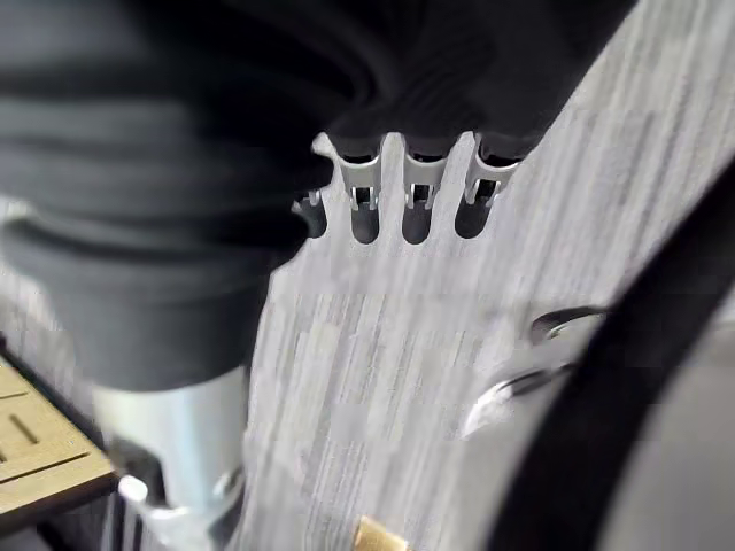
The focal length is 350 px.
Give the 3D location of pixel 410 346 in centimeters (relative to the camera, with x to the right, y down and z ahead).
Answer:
(10.0, 11.0, 66.4)

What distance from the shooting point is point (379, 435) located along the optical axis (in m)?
0.711

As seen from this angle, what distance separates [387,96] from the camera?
65 mm

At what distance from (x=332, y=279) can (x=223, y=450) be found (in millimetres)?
659

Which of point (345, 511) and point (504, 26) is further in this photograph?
point (345, 511)

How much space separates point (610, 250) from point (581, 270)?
4.6cm

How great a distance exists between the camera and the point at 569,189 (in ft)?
1.734

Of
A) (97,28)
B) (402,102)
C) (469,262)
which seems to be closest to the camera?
(97,28)

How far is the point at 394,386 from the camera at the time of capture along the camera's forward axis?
2.251ft

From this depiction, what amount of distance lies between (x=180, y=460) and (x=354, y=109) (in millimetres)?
70

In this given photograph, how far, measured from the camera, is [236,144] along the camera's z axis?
0.044 m

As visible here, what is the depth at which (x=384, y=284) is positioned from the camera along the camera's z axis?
67.2cm

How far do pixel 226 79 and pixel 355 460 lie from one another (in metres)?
0.805

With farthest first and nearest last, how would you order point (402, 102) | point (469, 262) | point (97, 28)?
point (469, 262) > point (402, 102) > point (97, 28)

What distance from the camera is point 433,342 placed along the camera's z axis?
0.642 m

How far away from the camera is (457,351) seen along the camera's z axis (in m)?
0.621

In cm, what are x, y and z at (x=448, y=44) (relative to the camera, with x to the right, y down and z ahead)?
(1.5, -4.1, 5.7)

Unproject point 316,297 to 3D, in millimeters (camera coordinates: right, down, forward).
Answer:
(-91, 19, 742)

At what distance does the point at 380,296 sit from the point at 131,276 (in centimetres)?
63.5

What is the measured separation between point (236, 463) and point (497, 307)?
0.574m

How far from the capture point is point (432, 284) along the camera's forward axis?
24.81 inches

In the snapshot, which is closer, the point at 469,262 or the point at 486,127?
the point at 486,127

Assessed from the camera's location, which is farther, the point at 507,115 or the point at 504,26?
the point at 507,115
